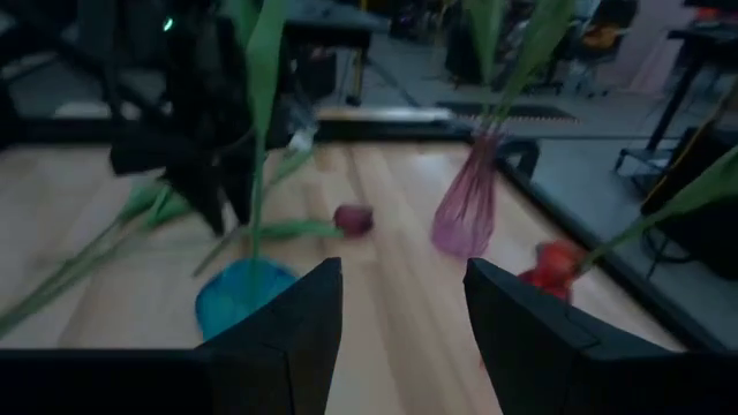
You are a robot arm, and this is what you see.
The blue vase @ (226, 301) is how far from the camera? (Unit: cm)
22.9 cm.
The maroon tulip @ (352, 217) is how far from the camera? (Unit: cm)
41.9 cm.
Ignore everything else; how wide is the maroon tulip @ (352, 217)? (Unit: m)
About 0.045 m.
